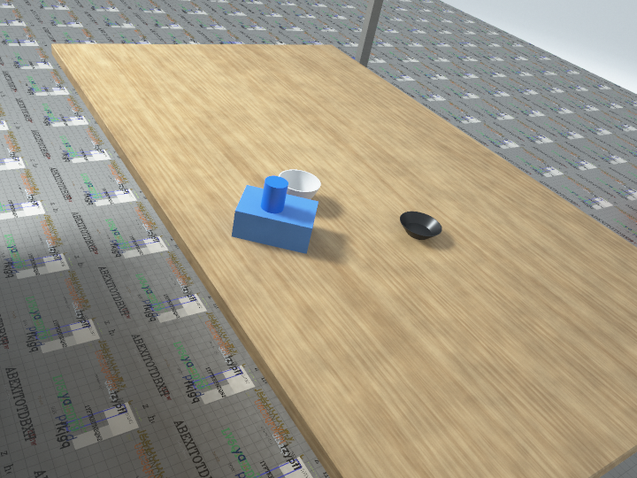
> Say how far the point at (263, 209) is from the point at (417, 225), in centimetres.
32.6
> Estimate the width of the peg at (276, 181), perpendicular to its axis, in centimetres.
4.0
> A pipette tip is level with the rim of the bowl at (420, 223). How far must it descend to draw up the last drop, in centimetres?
1.7
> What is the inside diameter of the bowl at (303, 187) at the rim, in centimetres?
7.7
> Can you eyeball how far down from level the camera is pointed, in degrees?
34
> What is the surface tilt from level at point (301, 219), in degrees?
0
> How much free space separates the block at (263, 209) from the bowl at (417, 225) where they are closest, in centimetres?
16.7
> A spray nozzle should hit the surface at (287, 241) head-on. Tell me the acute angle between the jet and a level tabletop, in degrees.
0
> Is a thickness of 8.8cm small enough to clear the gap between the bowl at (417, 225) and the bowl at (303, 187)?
Yes
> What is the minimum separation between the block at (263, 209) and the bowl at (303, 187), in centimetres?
3.4
